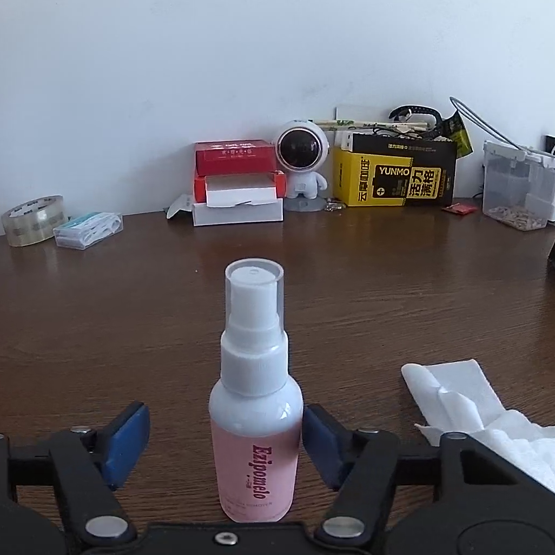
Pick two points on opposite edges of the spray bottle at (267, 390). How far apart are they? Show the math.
True span ~ 3.0 cm
Opposite edges: (211, 390), (301, 390)
Span in the image = 301 - 211 = 90 px
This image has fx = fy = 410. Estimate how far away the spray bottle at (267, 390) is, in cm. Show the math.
Distance = focal length * true span / span in the image = 410 * 3.0 / 90 = 13.7 cm
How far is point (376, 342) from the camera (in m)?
0.276
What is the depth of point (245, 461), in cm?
13.3
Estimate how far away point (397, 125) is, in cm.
52.5
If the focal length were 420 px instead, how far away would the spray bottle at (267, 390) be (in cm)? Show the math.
Distance = focal length * true span / span in the image = 420 * 3.0 / 90 = 14.0 cm
